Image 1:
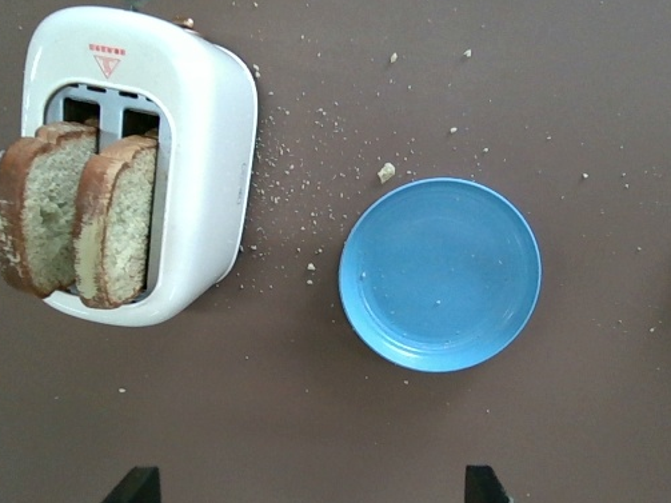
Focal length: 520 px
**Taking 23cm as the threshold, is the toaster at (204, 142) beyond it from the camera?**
yes

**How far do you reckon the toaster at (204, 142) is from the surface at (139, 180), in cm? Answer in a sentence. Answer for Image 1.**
The real-world distance between the toaster at (204, 142) and the surface at (139, 180) is approximately 5.4cm.

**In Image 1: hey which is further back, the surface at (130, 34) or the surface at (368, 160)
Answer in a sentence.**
Depth comparison of the surface at (130, 34) and the surface at (368, 160): the farther is the surface at (368, 160).

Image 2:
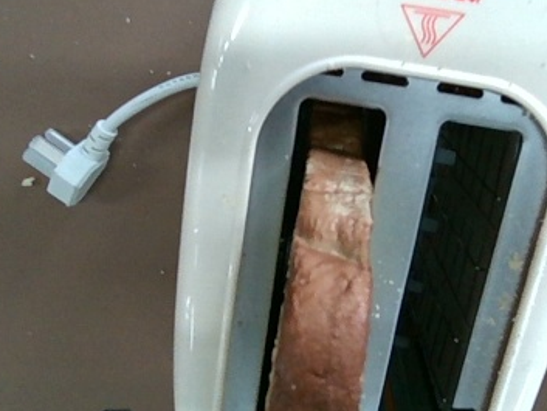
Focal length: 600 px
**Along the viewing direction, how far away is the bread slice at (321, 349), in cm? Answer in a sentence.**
In this image, the depth of the bread slice at (321, 349) is roughly 11.9cm.

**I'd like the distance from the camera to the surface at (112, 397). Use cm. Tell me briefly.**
From the lens, the surface at (112, 397) is about 40.0cm away.

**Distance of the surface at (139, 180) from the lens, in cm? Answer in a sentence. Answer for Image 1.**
By my estimate, the surface at (139, 180) is 34.0cm from the camera.

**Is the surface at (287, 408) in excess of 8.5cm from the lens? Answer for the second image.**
yes

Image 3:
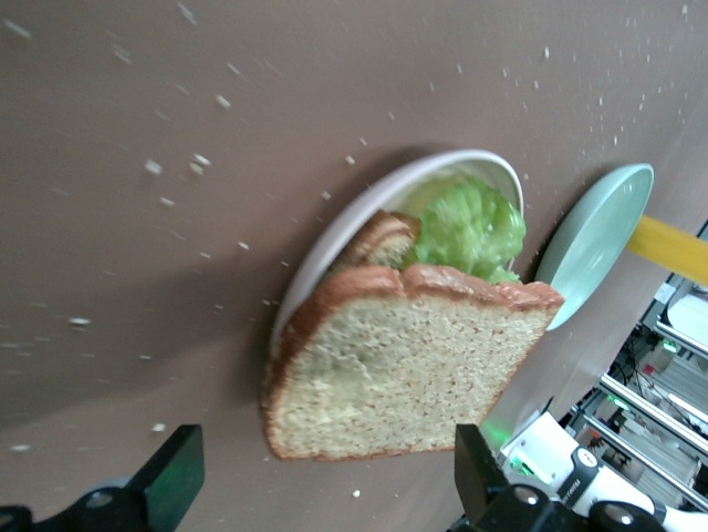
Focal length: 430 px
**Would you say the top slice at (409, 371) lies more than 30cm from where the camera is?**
no

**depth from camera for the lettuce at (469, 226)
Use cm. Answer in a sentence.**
The estimated depth of the lettuce at (469, 226) from the camera is 22.4cm.

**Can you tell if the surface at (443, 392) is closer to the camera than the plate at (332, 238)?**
no

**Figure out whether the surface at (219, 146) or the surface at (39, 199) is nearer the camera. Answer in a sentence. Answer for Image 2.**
Out of the surface at (39, 199) and the surface at (219, 146), closest to the camera is the surface at (219, 146).

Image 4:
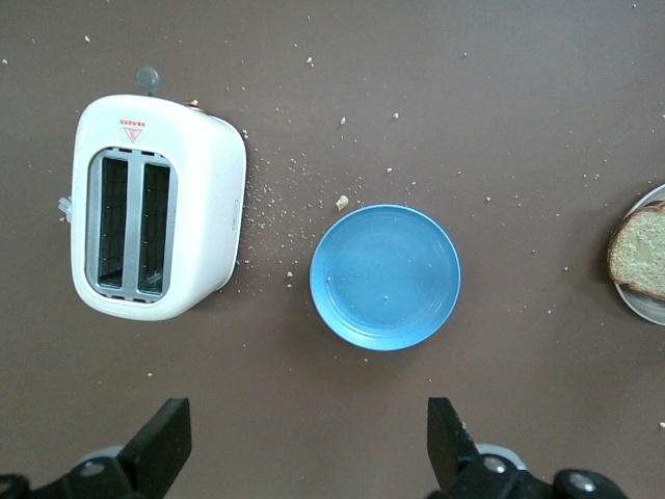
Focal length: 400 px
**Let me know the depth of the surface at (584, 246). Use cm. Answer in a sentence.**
Along the camera's viewing axis, the surface at (584, 246) is 53.6cm out.

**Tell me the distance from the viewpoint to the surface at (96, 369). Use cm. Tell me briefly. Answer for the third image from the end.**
The surface at (96, 369) sits 39.4cm from the camera.

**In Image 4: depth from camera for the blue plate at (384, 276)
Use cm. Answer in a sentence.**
The blue plate at (384, 276) appears at a camera distance of 54.7cm.

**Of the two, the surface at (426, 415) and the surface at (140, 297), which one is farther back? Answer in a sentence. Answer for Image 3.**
Of the pair the surface at (426, 415) and the surface at (140, 297), the one farther out is the surface at (426, 415).

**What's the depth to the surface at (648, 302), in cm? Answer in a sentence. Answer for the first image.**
The picture puts the surface at (648, 302) at a depth of 52.0cm.

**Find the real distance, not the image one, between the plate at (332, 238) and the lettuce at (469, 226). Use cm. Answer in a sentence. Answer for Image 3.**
The plate at (332, 238) and the lettuce at (469, 226) sit about 7.7cm from each other.

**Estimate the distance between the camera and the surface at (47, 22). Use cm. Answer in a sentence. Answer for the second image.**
From where the picture was taken, the surface at (47, 22) is about 32.4cm away.

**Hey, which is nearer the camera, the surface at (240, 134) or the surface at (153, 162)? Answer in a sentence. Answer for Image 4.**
Comparing the surface at (240, 134) and the surface at (153, 162), the smaller distance from the camera belongs to the surface at (153, 162).

